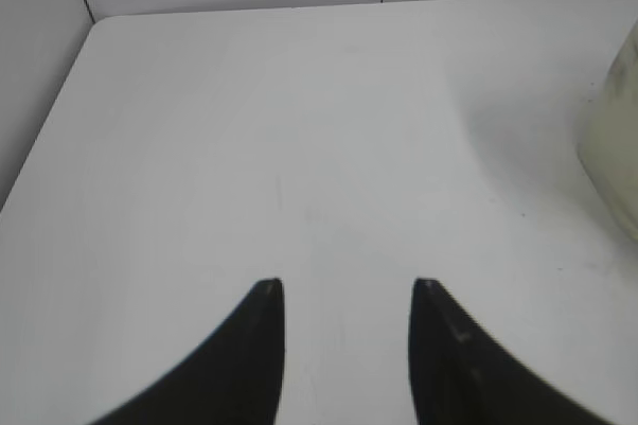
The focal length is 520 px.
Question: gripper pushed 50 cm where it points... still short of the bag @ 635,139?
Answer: no

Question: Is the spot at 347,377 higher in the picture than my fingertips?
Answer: No.

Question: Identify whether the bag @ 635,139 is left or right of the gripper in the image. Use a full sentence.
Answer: The side of the gripper that the bag @ 635,139 is on is the right.

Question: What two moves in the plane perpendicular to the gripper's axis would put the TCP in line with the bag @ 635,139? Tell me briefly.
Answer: Go 21.2 cm to the right and 3.5 cm down.

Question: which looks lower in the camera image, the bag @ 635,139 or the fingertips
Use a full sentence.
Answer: The fingertips are lower in the camera image.

